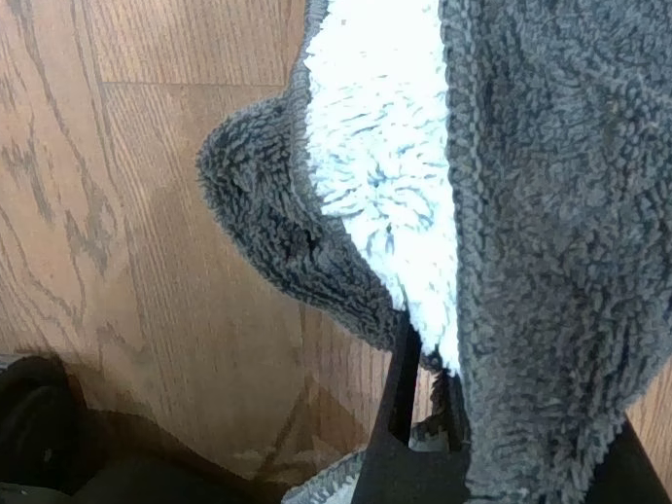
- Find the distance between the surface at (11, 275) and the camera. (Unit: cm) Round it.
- Relative to the camera, the surface at (11, 275) sits at a depth of 53cm.
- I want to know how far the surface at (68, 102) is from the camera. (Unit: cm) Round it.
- Relative to the camera, the surface at (68, 102) sits at a depth of 47cm.
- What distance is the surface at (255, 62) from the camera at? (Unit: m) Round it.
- Along the camera's viewing axis, the surface at (255, 62) is 0.44m out.
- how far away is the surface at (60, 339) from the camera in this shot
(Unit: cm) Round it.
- From the lens, the surface at (60, 339) is about 55cm away.
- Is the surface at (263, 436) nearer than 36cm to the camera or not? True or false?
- False
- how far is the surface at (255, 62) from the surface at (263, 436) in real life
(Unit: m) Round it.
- The Euclidean distance from the surface at (263, 436) to the surface at (255, 62) measures 0.31m.
